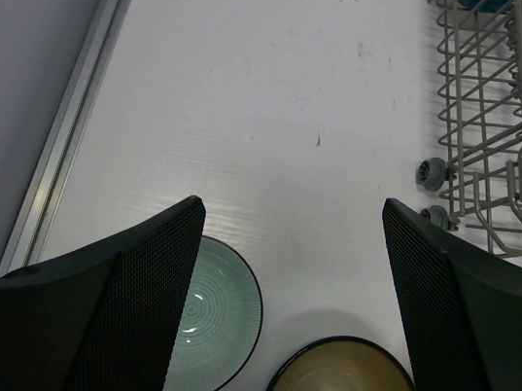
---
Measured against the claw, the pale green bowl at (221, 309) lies left.
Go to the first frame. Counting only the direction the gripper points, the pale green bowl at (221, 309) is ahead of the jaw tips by 0.6 in.
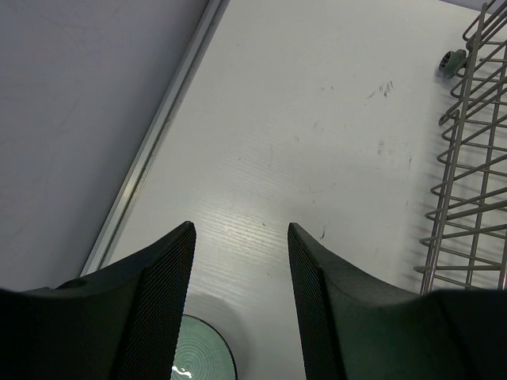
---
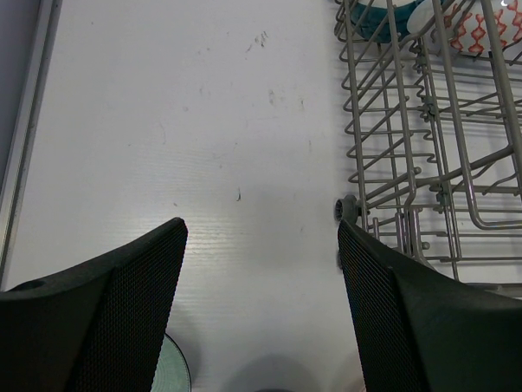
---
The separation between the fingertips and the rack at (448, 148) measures 14.7 in.
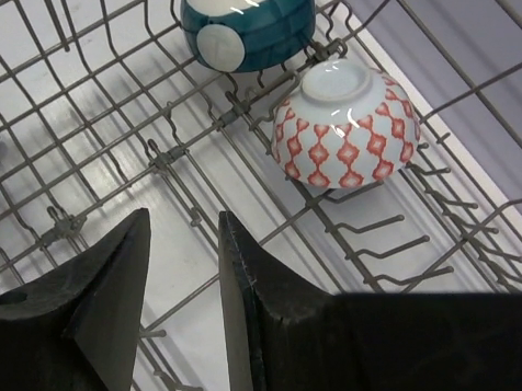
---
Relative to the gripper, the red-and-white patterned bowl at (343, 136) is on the right.
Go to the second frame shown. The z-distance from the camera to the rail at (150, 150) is 15.9 in.
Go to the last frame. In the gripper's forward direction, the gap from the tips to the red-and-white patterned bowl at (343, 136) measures 5.2 in.
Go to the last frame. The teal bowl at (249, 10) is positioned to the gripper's right.
